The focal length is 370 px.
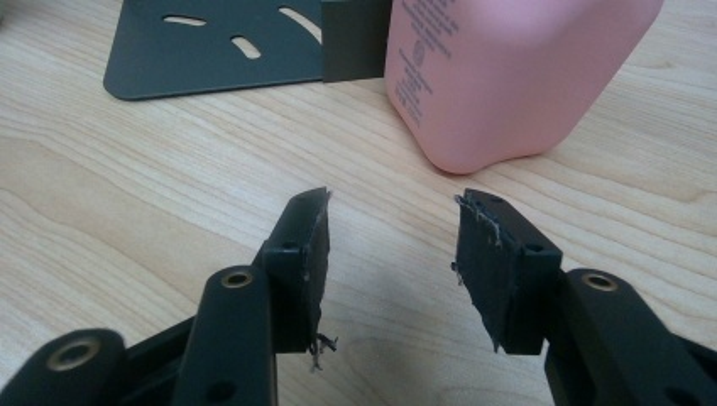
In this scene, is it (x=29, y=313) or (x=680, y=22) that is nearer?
(x=29, y=313)

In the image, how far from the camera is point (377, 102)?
17.7cm

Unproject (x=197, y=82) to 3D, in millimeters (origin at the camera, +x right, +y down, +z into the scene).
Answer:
(-77, -57, 174)

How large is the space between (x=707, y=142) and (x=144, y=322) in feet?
0.81

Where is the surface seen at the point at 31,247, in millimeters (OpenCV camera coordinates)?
(-111, 15, 124)

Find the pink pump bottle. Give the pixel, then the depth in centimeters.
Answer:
(516, 76), 10.7 centimeters

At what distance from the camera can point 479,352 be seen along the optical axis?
0.11 metres

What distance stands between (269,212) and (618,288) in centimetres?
10.8

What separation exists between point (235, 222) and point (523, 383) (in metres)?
0.11

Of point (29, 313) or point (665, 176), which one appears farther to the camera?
point (665, 176)

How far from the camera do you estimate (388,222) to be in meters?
0.14

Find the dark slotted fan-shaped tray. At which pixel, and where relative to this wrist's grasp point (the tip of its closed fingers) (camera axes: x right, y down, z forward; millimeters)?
(210, 51), offset (-85, -85, 77)

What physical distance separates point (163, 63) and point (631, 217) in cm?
22.2

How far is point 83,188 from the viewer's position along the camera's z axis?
5.46 inches

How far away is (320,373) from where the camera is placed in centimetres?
10.6

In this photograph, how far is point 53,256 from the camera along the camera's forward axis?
12.2 cm

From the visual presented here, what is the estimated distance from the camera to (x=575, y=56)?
10.8 cm

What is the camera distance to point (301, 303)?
2.86 inches

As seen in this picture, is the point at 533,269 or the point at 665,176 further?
the point at 665,176
